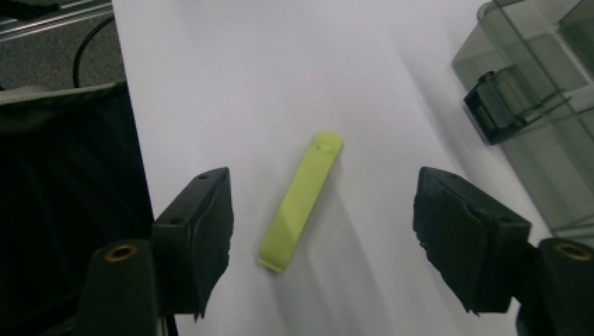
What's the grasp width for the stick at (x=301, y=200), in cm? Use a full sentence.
To grasp the stick at (x=301, y=200), the gripper must open about 1.2 centimeters.

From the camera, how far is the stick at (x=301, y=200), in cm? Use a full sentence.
Along the camera's viewing axis, the stick at (x=301, y=200) is 12.8 centimeters out.

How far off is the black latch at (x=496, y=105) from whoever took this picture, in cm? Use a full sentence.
The distance from the camera to the black latch at (x=496, y=105) is 12.6 centimeters.

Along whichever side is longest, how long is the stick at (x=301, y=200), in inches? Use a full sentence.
The estimate for the length of the stick at (x=301, y=200) is 2.7 inches.

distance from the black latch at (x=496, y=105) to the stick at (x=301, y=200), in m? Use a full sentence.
The distance separating the black latch at (x=496, y=105) and the stick at (x=301, y=200) is roughly 0.090 meters.

